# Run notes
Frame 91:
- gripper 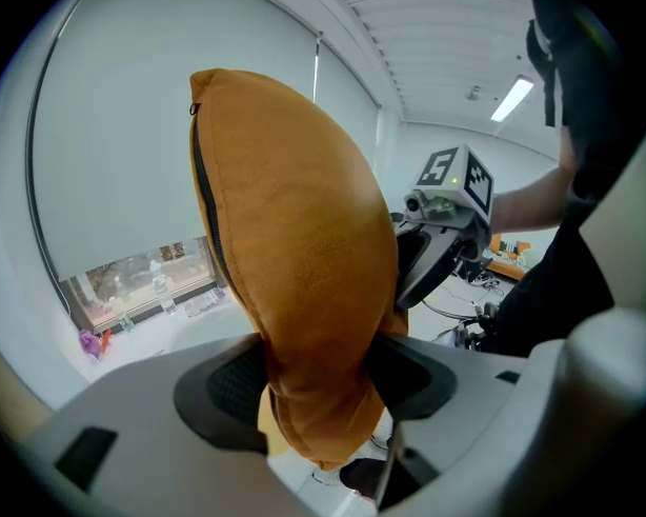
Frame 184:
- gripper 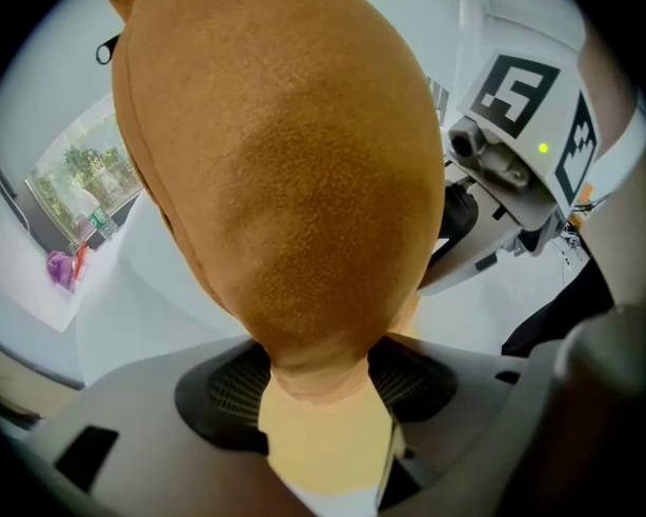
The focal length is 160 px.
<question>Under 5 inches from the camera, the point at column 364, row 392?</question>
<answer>no</answer>
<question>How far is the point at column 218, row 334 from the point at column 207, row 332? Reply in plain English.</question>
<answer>Straight line: 0.8 inches.</answer>
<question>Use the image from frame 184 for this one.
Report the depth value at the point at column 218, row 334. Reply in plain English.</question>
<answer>The camera is 9.7 inches from the point at column 218, row 334.</answer>
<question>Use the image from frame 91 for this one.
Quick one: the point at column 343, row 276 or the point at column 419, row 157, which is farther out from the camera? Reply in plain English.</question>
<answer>I'd go with the point at column 419, row 157.</answer>
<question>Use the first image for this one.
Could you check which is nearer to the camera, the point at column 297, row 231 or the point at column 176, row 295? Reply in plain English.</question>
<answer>The point at column 297, row 231 is closer.</answer>
